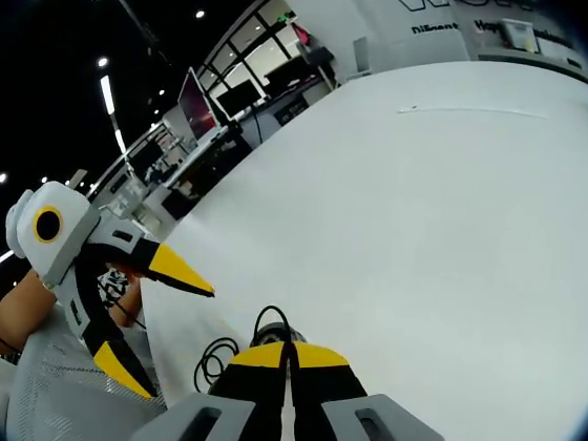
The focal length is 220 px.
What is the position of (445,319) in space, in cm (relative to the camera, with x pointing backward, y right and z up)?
(-10.6, 9.7, -6.1)

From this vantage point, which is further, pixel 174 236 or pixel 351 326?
pixel 174 236

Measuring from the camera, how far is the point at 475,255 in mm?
121

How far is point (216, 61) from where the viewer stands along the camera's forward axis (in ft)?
9.74

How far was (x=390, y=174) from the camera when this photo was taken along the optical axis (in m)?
0.24

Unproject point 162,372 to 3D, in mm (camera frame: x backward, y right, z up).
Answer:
(-183, -156, -178)

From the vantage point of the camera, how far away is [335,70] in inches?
70.64

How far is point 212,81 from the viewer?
3.31 meters

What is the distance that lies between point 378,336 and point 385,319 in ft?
0.04

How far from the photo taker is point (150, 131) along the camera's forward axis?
3648 millimetres

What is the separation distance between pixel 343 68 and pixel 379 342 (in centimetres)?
224.9

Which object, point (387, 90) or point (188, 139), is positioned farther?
point (188, 139)

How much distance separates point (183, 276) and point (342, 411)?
11.6 centimetres

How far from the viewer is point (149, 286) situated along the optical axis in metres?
0.37

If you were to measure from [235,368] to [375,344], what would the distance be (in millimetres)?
95

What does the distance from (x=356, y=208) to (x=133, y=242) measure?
0.21 m

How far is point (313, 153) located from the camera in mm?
395

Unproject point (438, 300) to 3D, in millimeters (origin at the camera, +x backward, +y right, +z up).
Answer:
(-118, 97, -52)

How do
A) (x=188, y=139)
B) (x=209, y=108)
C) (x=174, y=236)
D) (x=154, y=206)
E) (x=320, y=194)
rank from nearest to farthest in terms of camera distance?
(x=320, y=194), (x=174, y=236), (x=209, y=108), (x=154, y=206), (x=188, y=139)

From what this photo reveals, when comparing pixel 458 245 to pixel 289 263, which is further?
pixel 289 263

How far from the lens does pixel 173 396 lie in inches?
5.93

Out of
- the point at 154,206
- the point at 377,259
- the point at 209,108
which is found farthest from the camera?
the point at 154,206

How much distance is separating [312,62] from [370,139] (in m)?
1.99
